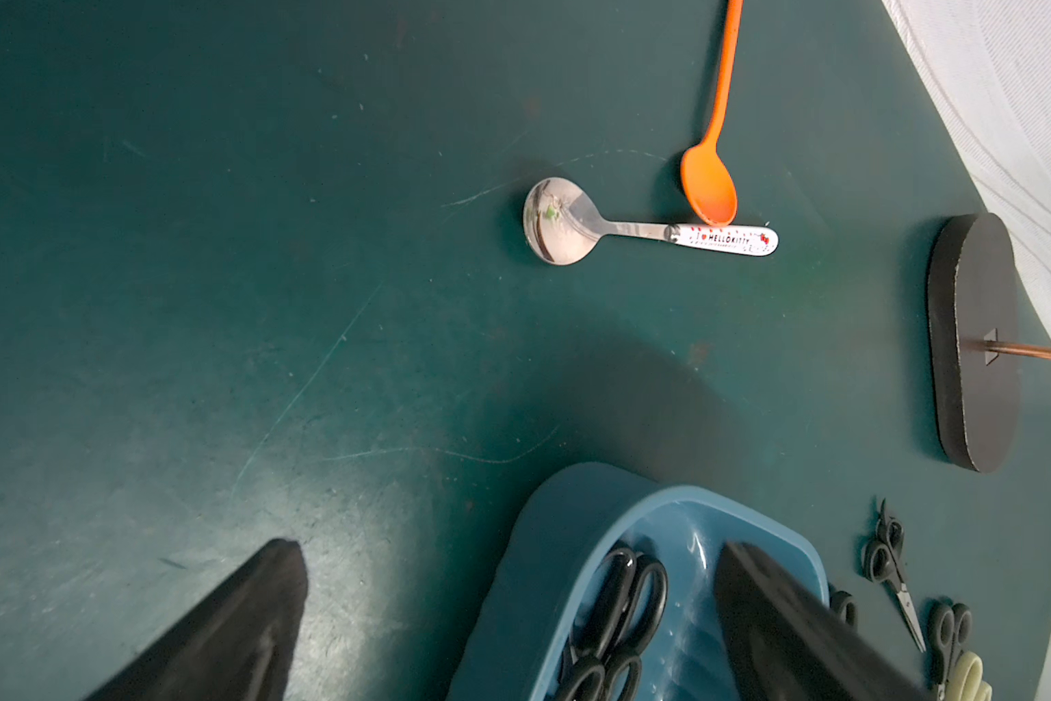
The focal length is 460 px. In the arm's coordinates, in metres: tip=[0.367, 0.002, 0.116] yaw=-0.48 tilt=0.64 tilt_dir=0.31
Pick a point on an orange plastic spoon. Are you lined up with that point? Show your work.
Orange plastic spoon: pixel (707, 181)
Where the gripper would land, going straight down: (394, 436)
Offset right in the picture ≈ 0.167 m
Offset up in the picture ≈ 0.111 m
Picture right, in the arm's axes = (cos(yaw), sin(yaw)) = (cos(-0.48), sin(-0.48)) = (0.887, -0.462)
Picture up, in the arm's axes = (-sin(yaw), cos(yaw)) = (0.462, 0.887)
Move = offset right * picture right + offset up * picture up = 0.167 * (0.887, -0.462) + 0.111 * (0.462, 0.887) = (0.199, 0.021) m
New position = tip + move = (0.367, 0.002) + (0.199, 0.021) = (0.566, 0.023) m
Length of the move = sqrt(0.199^2 + 0.021^2) = 0.200 m
Lined up (within 0.02 m)? 0.200 >= 0.02, so no
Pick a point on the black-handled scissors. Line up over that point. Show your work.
Black-handled scissors: pixel (603, 652)
Where the gripper would land, going straight down: (394, 436)
Offset right in the picture ≈ 0.097 m
Offset up in the picture ≈ -0.110 m
Picture right, in the arm's axes = (cos(yaw), sin(yaw)) = (cos(-0.48), sin(-0.48)) = (0.887, -0.462)
Picture up, in the arm's axes = (-sin(yaw), cos(yaw)) = (0.462, 0.887)
Move = offset right * picture right + offset up * picture up = 0.097 * (0.887, -0.462) + (-0.110) * (0.462, 0.887) = (0.035, -0.142) m
New position = tip + move = (0.367, 0.002) + (0.035, -0.142) = (0.402, -0.140) m
Length of the move = sqrt(0.035^2 + (-0.142)^2) = 0.146 m
Lined up already (within 0.02 m)? 0.146 >= 0.02, so no
